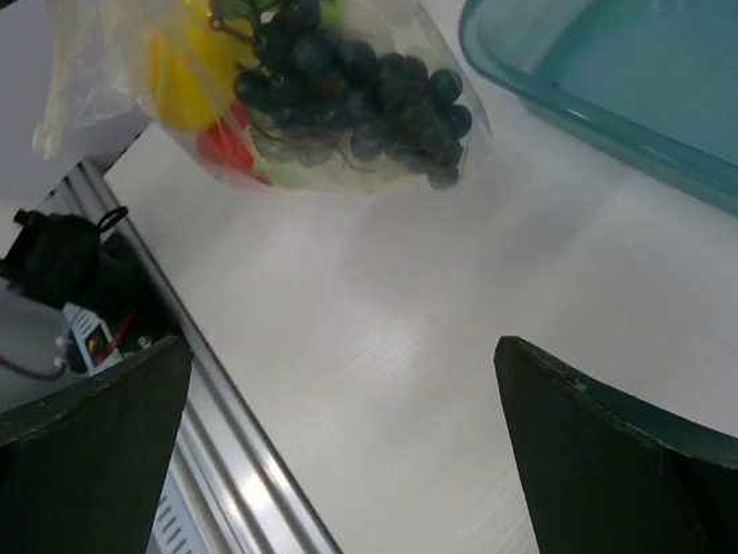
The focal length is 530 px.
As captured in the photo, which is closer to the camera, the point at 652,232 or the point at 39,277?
the point at 652,232

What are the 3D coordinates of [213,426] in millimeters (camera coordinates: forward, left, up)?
(464, 137, -133)

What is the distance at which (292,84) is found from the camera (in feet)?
0.755

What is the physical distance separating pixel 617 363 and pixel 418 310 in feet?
0.479

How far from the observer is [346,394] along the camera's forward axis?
41.9cm

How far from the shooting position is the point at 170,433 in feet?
0.435

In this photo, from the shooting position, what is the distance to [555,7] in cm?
45.3

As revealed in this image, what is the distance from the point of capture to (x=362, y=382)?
16.42 inches

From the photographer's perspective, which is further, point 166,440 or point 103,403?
point 166,440

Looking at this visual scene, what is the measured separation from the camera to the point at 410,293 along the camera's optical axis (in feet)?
1.408

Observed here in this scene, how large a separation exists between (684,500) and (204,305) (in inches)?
19.95

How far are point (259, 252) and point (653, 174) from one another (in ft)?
1.138

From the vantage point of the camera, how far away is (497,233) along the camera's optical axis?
41.5 cm

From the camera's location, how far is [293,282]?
1.606 ft

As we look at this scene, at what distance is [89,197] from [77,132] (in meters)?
0.108

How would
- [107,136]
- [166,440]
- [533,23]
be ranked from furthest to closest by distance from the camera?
[107,136] > [533,23] > [166,440]

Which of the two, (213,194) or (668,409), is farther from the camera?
(213,194)

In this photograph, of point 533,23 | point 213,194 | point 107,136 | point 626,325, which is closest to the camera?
point 626,325

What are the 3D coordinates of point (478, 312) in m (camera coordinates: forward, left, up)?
(0.396, -0.081, -0.026)

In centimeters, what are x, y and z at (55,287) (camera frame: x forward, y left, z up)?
(48.0, 29.1, -1.0)

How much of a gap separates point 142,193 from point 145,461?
2.016ft

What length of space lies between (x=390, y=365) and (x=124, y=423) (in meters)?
0.317

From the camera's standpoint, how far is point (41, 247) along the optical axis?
46.7cm
